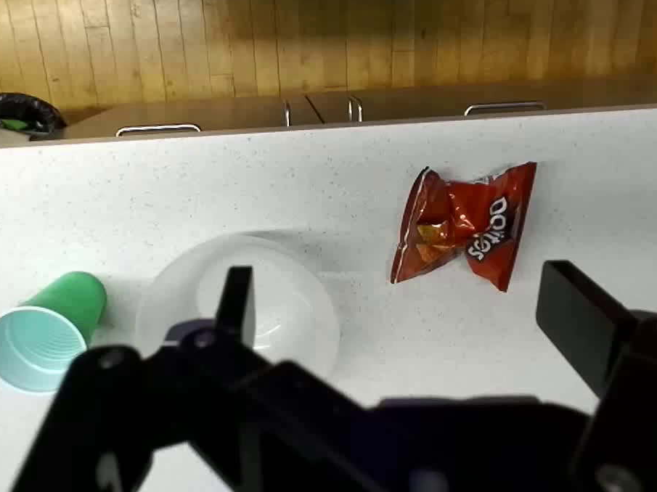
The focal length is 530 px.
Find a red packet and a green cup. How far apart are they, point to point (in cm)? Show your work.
Red packet: pixel (464, 215), depth ≈ 52.9 cm
Green cup: pixel (39, 334), depth ≈ 53.0 cm
Gap across the image ≈ 43.9 cm
Depth gap = 53.0 - 52.9 = 0.1 cm
Distance = √(gap across the image² + depth gap²) = √(43.9² + 0.1²) = 43.9 cm
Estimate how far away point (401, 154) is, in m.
0.556
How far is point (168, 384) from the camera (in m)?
0.112
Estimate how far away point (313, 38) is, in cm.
127.5
